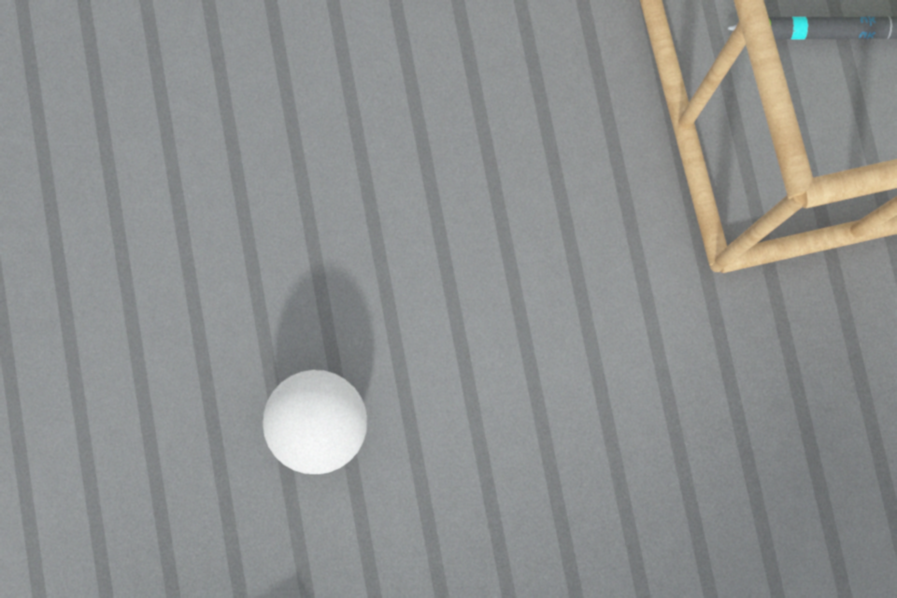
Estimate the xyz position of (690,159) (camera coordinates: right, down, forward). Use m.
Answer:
(0.086, -0.050, 0.436)

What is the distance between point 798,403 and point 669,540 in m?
0.067

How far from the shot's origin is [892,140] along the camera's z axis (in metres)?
0.445

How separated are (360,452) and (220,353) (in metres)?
0.061

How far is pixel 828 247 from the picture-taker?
433 mm

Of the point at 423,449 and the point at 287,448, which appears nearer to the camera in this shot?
the point at 287,448

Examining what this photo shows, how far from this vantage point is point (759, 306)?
1.432 feet

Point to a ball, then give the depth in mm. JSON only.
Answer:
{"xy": [315, 421], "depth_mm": 396}

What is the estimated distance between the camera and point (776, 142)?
33.2cm

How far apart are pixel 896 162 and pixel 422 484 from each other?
192 mm

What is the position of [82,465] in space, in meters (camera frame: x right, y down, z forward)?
(-0.129, 0.059, 0.429)

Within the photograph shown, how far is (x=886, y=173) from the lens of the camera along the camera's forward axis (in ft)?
1.077

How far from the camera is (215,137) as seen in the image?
0.447 metres

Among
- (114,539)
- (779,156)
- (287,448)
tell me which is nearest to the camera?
(779,156)

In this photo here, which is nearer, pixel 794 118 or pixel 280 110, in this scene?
pixel 794 118

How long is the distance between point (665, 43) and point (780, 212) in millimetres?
119

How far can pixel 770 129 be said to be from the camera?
13.14 inches

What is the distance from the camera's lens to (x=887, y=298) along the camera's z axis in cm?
43.7
